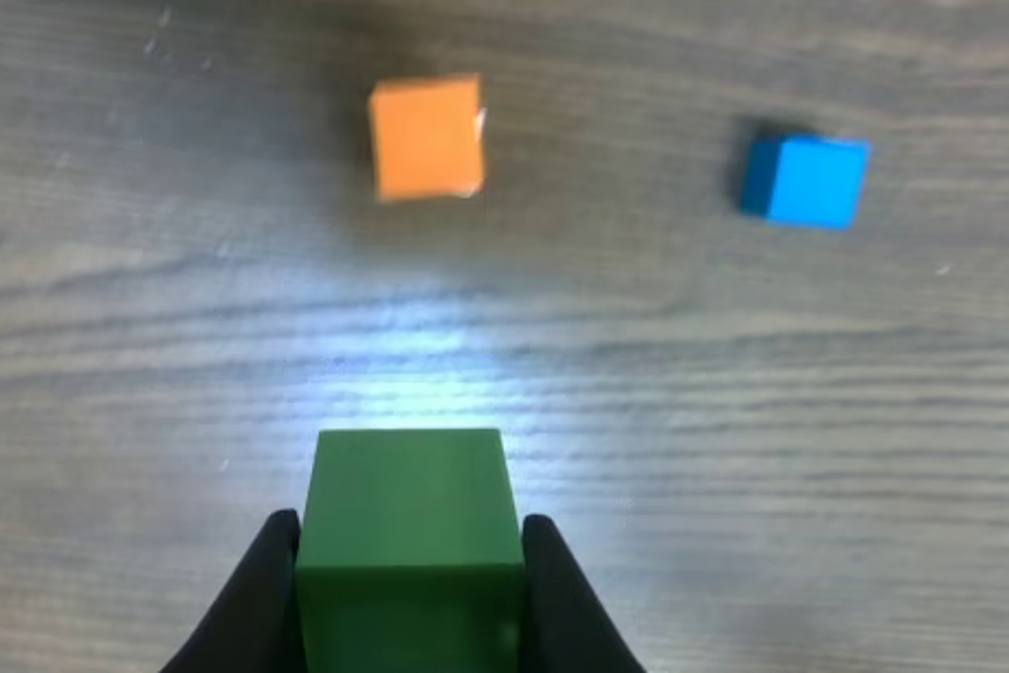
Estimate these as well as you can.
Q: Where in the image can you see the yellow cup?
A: yellow cup not found
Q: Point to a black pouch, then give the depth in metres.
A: not found
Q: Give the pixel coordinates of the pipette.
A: not in frame
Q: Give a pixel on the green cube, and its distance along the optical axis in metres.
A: [407, 493], 0.09 metres
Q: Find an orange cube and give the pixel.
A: [427, 139]
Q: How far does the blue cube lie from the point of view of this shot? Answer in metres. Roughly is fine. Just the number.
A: 0.23
